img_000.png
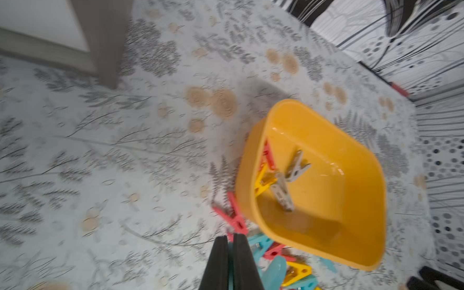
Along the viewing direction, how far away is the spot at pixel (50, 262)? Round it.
Looks like 15 cm.

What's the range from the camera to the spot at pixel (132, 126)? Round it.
It's 20 cm away.

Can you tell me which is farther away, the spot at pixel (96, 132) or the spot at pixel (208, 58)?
It's the spot at pixel (208, 58).

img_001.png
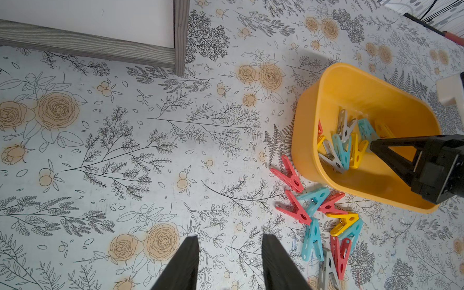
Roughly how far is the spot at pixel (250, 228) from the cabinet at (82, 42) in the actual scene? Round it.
I get 28 cm.

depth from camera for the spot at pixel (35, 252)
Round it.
About 17 cm from the camera.

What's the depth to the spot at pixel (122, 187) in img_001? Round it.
Roughly 20 cm from the viewpoint.

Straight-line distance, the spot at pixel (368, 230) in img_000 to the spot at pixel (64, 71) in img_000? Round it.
About 46 cm apart.

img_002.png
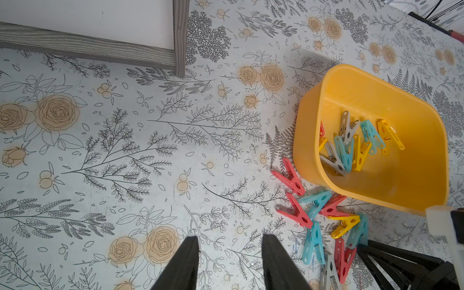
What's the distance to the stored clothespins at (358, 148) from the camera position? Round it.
29 cm from the camera.

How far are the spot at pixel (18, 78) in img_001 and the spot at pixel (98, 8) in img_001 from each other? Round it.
Close to 12 cm.

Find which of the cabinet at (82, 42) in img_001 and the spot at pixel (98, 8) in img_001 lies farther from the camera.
The cabinet at (82, 42) in img_001 is the more distant one.

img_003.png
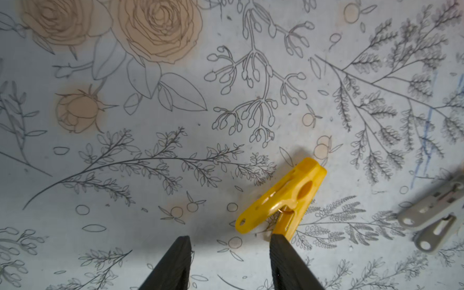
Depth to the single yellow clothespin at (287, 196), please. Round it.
Roughly 9 cm.

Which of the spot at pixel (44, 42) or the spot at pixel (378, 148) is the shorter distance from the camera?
That's the spot at pixel (44, 42).

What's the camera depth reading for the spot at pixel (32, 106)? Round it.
About 8 cm from the camera.

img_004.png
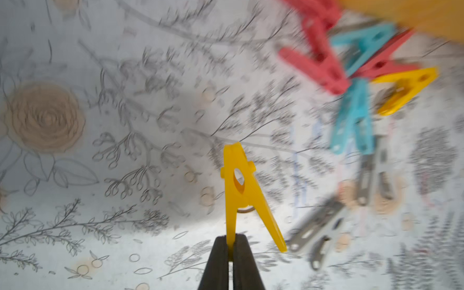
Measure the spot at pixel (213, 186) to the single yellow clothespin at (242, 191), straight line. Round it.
They're about 4 cm apart.

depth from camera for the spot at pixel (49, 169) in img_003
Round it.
Roughly 8 cm.

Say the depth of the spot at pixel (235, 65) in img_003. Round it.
Estimated at 9 cm.

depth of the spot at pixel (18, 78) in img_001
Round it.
It's roughly 18 cm from the lens.

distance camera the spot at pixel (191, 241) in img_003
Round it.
Around 10 cm.

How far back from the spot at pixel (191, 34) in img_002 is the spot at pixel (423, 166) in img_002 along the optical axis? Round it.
7 cm behind.

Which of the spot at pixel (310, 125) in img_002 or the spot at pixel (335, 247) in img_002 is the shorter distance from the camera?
Going with the spot at pixel (310, 125) in img_002.

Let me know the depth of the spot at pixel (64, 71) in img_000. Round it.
Depth: 18 cm.

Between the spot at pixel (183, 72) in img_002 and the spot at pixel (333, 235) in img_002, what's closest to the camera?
Going with the spot at pixel (183, 72) in img_002.

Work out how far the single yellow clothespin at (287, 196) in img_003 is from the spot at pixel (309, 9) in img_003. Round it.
9 cm or so.

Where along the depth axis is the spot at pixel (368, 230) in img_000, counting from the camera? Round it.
Maybe 30 cm.

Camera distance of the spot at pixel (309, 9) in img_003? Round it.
It's about 9 cm away.

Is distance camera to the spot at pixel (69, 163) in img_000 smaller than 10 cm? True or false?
false

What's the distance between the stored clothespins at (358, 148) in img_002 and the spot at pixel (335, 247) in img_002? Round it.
Just about 15 cm.

